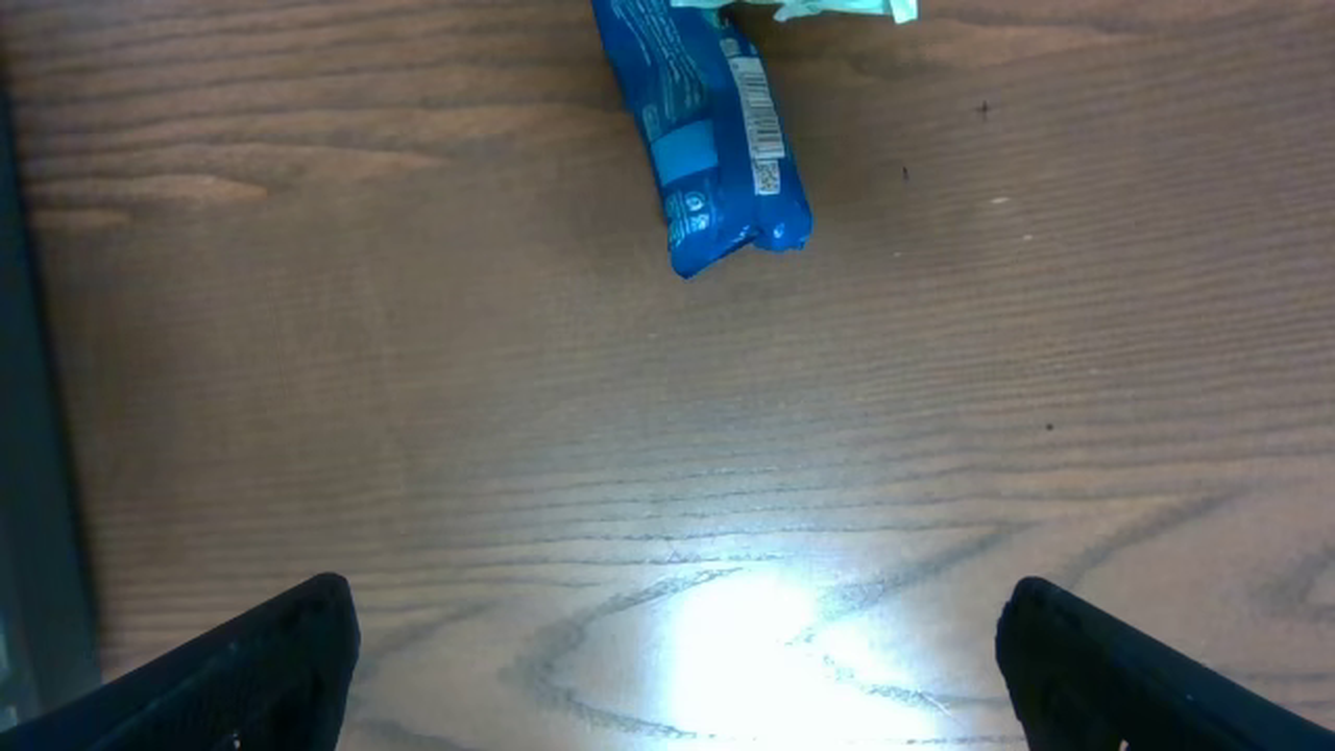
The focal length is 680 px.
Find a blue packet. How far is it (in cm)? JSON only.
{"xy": [689, 65], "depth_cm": 23.3}
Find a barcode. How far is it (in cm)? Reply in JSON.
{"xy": [747, 74], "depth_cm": 23.2}
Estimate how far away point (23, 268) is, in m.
0.276
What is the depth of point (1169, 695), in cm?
6.5
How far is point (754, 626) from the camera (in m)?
0.278
